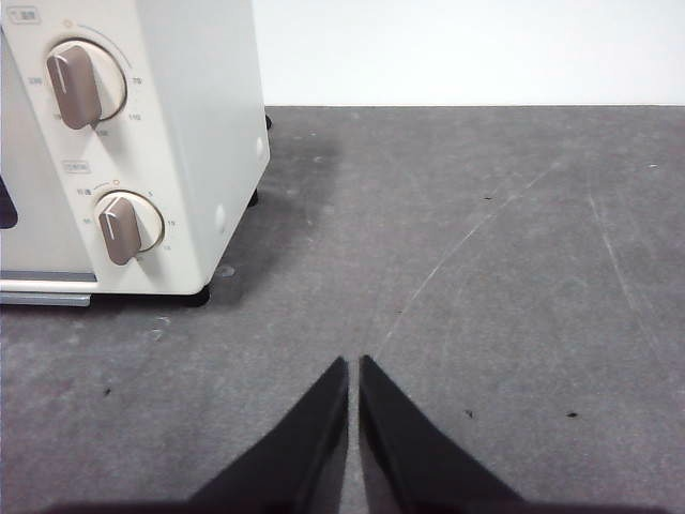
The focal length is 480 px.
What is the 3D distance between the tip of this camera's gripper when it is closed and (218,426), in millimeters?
150

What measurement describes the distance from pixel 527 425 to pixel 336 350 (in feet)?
0.362

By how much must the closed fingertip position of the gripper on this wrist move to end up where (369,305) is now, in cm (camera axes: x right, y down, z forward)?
(1.2, 0.4, 19.9)

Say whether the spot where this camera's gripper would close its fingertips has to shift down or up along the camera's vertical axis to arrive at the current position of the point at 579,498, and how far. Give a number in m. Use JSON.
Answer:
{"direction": "down", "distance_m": 0.077}

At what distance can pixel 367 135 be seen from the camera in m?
0.590

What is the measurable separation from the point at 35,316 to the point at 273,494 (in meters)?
0.315

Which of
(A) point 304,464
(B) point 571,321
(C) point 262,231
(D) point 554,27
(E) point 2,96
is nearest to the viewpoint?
(A) point 304,464

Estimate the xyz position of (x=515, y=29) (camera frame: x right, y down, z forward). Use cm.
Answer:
(21.1, -29.1, 62.4)

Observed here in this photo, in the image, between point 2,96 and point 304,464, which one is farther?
point 2,96

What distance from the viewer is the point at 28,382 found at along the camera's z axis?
268 mm

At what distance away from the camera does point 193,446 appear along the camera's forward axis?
0.236 metres

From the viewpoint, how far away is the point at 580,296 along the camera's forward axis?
1.078ft

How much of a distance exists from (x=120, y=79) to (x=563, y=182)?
1.328 feet

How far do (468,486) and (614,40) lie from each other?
716mm

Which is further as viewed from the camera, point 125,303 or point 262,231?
point 262,231

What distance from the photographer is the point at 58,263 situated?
0.285 metres

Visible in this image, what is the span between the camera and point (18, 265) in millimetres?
287

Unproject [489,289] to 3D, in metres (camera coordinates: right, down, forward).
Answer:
(0.096, 0.024, 0.335)

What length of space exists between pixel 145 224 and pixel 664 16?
67.5 cm

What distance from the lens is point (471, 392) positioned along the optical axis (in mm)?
261

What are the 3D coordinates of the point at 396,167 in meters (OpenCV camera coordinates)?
(0.048, -0.093, 0.510)

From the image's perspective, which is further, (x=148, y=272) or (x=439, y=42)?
(x=439, y=42)

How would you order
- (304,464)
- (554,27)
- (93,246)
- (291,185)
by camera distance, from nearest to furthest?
(304,464), (93,246), (291,185), (554,27)

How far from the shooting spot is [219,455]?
23.1 centimetres

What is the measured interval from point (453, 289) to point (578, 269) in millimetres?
98

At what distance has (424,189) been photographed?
1.533ft

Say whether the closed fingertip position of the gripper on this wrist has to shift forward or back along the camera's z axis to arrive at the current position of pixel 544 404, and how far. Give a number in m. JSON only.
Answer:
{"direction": "forward", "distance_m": 0.131}
